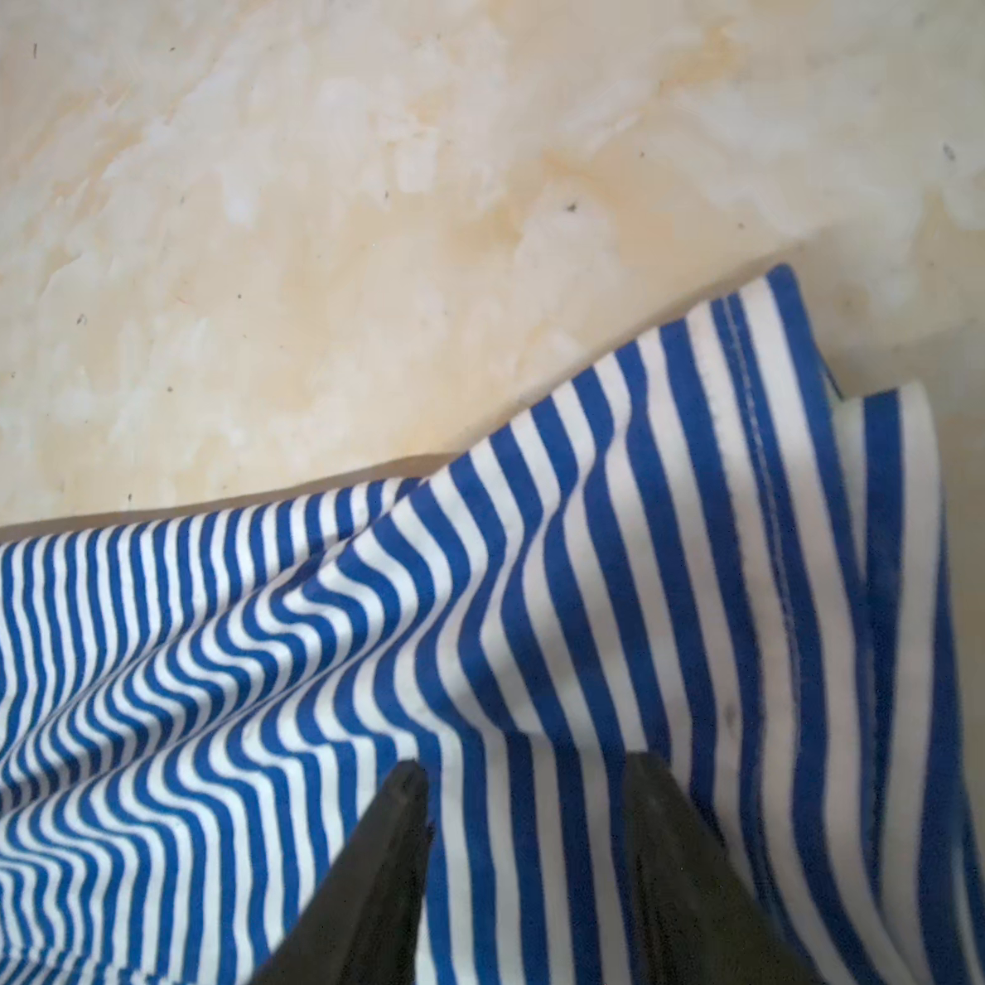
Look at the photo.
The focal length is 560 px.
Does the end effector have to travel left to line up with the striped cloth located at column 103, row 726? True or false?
true

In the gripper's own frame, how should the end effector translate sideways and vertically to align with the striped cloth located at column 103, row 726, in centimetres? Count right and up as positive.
[-12.1, -4.4]

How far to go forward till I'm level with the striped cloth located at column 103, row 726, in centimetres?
5.5

